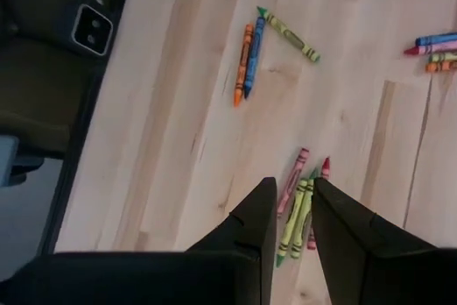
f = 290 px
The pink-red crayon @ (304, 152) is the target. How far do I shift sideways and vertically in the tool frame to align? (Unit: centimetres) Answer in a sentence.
In the gripper frame, pointing the fingers straight at the pink-red crayon @ (304, 152) calls for a shift of 2.1 cm right and 5.2 cm down.

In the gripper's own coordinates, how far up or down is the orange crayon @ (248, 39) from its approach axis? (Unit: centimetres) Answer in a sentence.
In the gripper frame, the vertical correction needed to align with the orange crayon @ (248, 39) is 5.5 cm up.

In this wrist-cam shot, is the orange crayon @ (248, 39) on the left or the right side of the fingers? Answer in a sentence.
Measured against the claw, the orange crayon @ (248, 39) lies left.

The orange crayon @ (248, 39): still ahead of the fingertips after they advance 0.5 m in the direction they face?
no

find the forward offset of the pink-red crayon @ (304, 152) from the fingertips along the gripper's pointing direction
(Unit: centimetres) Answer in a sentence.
The along-axis distance from the fingertips to the pink-red crayon @ (304, 152) works out to 17.0 cm.

